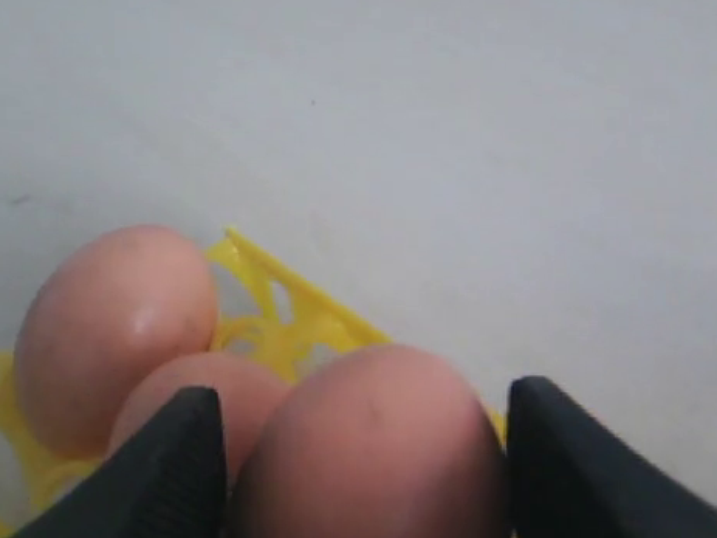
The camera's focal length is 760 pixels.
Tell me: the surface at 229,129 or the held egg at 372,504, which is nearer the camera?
the held egg at 372,504
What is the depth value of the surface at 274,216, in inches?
around 10.9in
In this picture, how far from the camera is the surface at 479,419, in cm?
around 11.3cm
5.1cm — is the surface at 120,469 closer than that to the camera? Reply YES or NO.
NO
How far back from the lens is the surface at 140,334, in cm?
around 17.2cm
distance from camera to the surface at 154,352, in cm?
around 17.2cm
